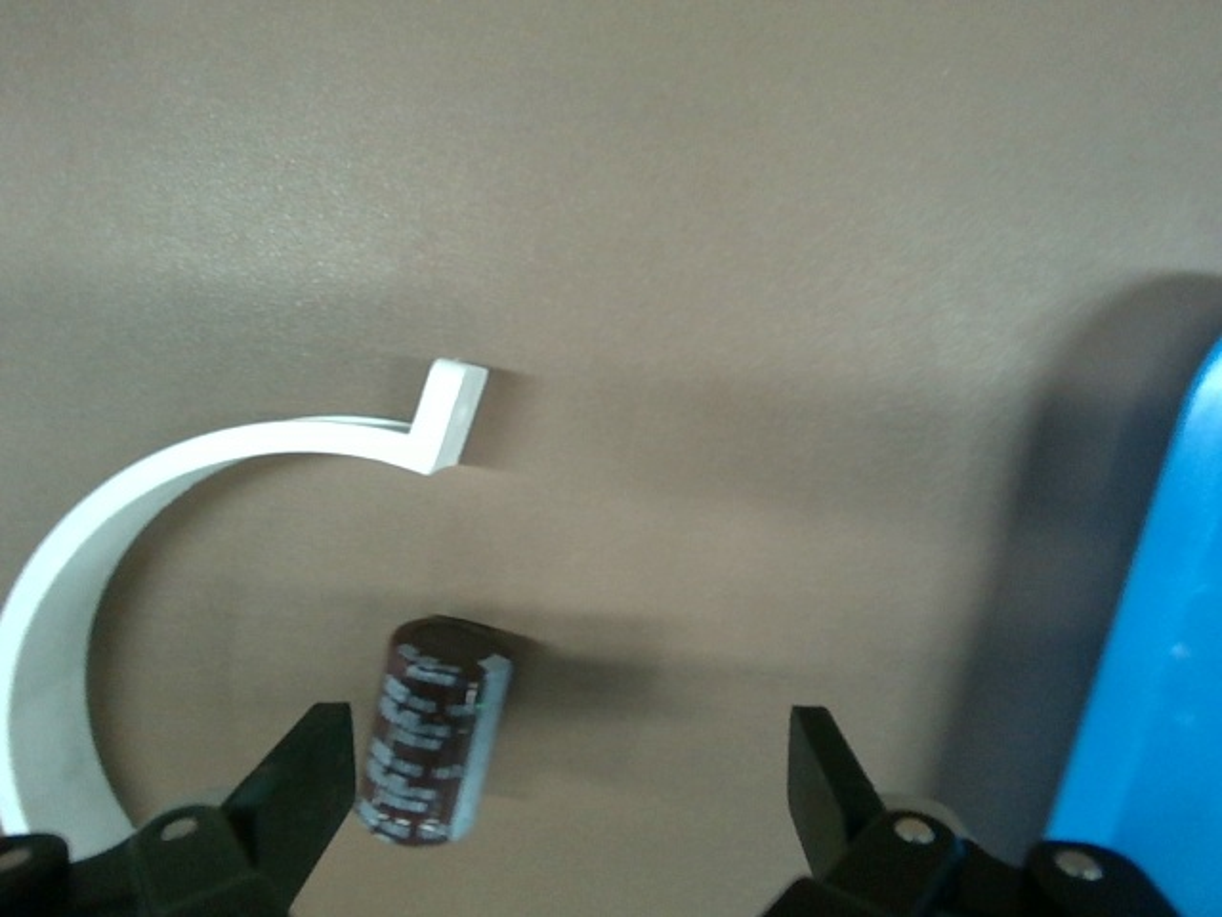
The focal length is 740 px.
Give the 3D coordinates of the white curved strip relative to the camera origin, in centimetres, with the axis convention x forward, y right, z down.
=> 18.6, -12.7, 2.2
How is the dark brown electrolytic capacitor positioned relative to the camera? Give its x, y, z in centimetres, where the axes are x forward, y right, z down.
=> 16.7, -4.1, 6.0
